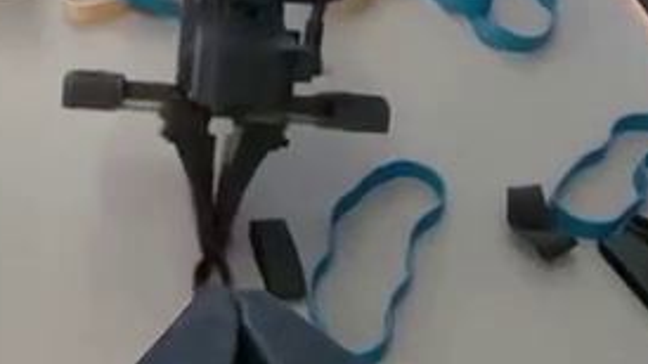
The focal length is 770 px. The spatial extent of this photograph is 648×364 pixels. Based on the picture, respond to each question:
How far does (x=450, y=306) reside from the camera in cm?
43.7

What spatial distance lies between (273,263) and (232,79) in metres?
0.12

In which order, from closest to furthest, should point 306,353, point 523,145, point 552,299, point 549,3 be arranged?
point 306,353, point 552,299, point 523,145, point 549,3

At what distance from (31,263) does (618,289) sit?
32.7 cm

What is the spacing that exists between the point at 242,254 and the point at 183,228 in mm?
40

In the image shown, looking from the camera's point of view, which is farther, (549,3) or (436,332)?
(549,3)

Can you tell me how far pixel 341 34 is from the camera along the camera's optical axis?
61.3cm

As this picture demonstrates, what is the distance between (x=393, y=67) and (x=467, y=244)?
17.2cm

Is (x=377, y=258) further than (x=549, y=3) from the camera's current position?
No

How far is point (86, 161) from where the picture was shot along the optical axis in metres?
0.48

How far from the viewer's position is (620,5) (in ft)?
2.21

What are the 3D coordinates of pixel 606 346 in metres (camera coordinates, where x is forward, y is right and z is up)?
(0.431, 0.141, -0.085)

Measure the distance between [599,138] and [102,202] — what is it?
0.33m

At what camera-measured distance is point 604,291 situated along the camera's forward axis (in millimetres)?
457

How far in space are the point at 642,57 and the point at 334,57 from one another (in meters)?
0.23

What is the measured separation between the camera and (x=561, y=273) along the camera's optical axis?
0.46 metres

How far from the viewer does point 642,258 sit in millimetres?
460

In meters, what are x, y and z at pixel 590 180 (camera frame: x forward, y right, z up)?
(0.520, 0.160, 0.001)

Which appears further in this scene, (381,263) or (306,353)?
(381,263)

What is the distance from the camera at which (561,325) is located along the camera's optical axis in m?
0.44

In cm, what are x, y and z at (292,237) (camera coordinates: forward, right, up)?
(44.6, -2.0, -3.2)

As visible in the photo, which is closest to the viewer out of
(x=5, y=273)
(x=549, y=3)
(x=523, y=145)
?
(x=5, y=273)

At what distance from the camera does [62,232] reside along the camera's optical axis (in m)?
0.44
